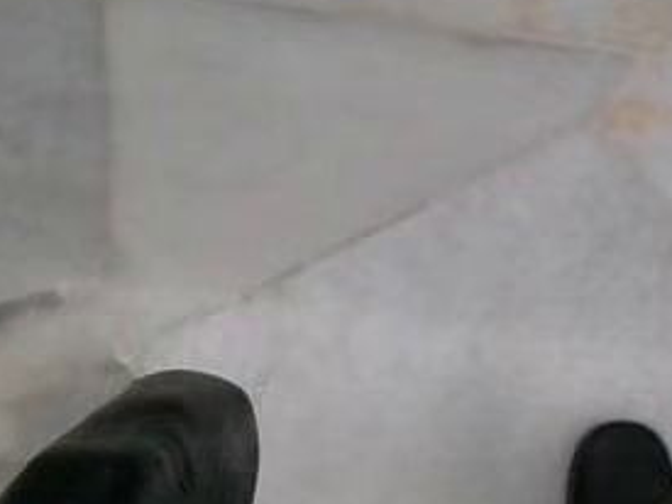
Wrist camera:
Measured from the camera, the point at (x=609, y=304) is 61.1 cm away.
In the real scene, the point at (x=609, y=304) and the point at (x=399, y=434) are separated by 15.6 cm, point to point.
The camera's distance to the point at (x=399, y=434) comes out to 61.6 cm.
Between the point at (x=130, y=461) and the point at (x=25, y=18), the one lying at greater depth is the point at (x=25, y=18).
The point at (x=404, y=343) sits 62.4 cm from the camera.
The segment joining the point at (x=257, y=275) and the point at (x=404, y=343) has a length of 10.2 cm.
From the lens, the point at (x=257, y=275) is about 64.2 cm away.
